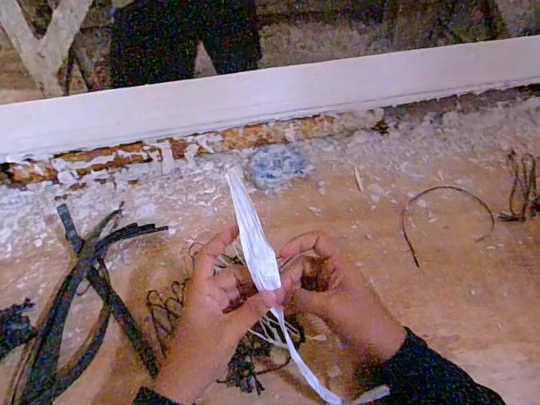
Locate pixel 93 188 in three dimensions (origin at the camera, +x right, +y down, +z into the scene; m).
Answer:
(-0.251, -0.019, 0.550)

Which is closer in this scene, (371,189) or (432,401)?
(432,401)

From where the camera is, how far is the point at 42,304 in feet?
1.408

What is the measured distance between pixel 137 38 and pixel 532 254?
1.053m

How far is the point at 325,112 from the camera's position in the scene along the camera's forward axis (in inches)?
23.11

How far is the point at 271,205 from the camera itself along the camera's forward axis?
1.781 ft

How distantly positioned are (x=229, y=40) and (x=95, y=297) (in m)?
0.890

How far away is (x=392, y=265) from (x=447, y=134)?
0.284 metres

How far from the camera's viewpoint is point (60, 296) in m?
0.441

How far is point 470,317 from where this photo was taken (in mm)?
439

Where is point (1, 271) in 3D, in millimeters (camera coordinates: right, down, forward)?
(-324, 84, 467)

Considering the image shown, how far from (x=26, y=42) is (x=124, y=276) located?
115.4cm

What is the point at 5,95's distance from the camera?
78.76 inches

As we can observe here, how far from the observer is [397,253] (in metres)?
0.488

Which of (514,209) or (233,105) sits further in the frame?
(233,105)

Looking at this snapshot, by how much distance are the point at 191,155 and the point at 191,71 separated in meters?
0.684

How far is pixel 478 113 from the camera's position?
2.139ft

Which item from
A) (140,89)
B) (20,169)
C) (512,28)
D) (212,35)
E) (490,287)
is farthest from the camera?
(512,28)

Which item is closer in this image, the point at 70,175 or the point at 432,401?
the point at 432,401

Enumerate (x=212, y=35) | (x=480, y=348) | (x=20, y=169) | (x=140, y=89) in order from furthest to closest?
(x=212, y=35), (x=140, y=89), (x=20, y=169), (x=480, y=348)

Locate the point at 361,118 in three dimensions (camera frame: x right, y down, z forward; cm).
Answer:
(14.4, -13.2, 60.6)

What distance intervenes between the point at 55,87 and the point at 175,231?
1.137 meters

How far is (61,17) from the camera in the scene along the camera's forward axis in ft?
3.971
